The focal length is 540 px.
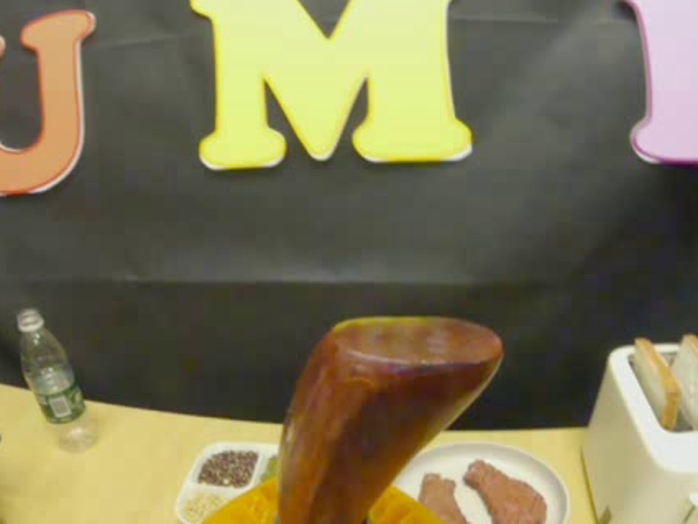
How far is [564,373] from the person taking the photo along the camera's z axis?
73.1 centimetres

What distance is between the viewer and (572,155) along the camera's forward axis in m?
0.64

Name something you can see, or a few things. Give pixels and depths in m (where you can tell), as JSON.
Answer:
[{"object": "round white plate", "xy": [490, 500], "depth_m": 0.507}, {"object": "white toaster", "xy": [669, 467], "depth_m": 0.362}, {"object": "wooden spoon", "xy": [375, 418], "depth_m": 0.085}, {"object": "small clear plastic bottle", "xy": [53, 376]}]

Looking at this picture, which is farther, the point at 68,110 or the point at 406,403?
the point at 68,110

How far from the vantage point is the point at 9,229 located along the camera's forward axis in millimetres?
714

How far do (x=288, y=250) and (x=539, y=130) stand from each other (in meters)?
0.38

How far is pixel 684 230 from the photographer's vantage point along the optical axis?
0.65 m

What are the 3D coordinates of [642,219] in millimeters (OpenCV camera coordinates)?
(408, -68, 653)

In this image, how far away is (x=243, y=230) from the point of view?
713mm

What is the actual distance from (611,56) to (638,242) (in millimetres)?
289

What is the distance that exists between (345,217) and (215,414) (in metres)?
0.41

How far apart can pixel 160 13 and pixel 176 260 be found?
40.8 cm

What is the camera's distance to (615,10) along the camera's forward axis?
0.58 meters

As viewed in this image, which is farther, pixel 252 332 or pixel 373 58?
pixel 252 332

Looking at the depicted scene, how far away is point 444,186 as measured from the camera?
2.211 feet

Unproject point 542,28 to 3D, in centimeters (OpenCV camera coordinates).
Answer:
(26.0, -34.7, 60.3)

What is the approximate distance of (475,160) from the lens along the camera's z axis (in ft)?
2.17
